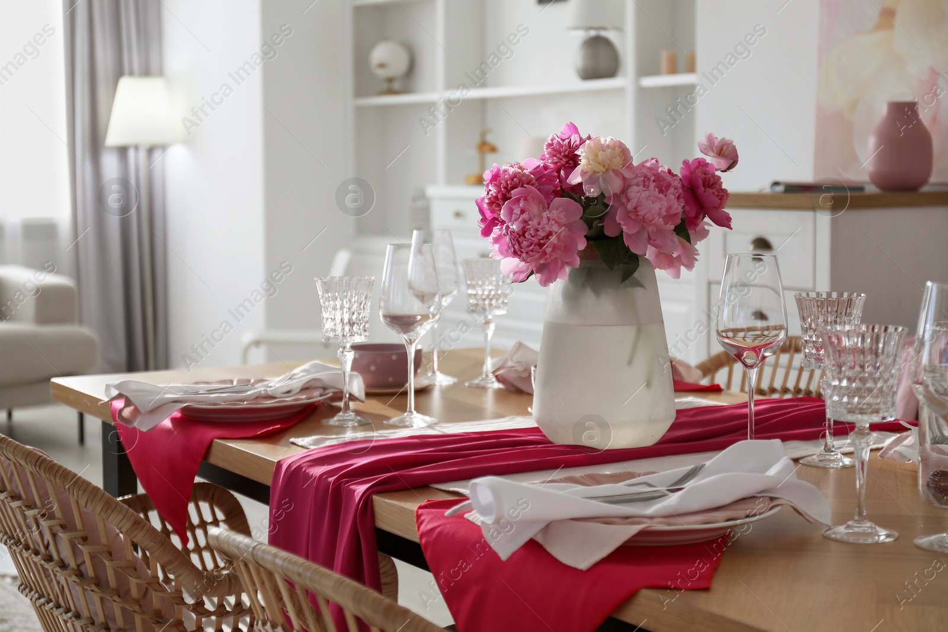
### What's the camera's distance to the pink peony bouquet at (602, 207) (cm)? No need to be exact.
187 centimetres

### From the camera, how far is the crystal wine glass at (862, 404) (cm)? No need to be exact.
160 centimetres

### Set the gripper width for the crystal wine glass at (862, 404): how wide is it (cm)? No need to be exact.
7 centimetres

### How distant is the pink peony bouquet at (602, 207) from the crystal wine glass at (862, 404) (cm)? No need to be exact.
44 centimetres

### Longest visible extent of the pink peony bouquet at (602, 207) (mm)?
305 millimetres

